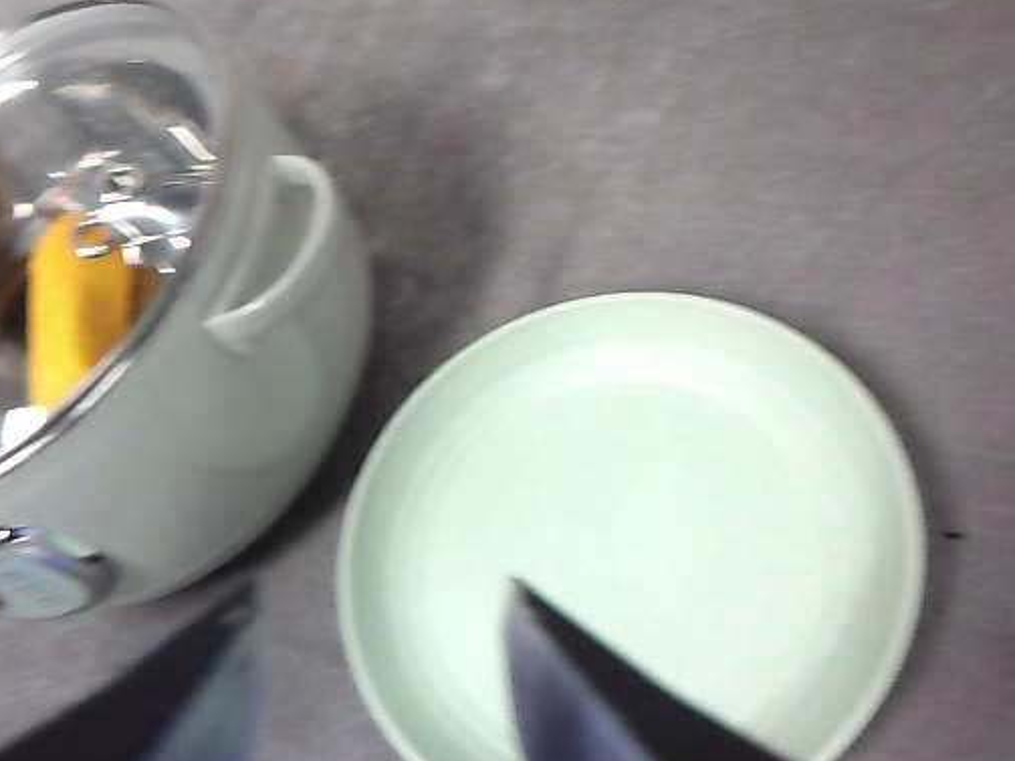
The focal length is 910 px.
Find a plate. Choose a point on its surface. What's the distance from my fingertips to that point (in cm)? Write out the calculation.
Where the fingertips would meet: at (384, 603), depth ≈ 13.4 cm
Plate: at (662, 459), depth ≈ 34.5 cm
Ahead = object depth - fingertip depth = 34.5 - 13.4 = 21.1 cm
Right of the fingertips ≈ 10.5 cm
Down from the fingertips ≈ -1.4 cm
Straight-line distance = √(ahead² + right² + down²) = √(21.1² + 10.5² + (-1.4)²) = 23.6 cm
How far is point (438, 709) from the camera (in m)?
0.339
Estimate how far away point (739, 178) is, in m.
0.387
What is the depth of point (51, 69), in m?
0.407
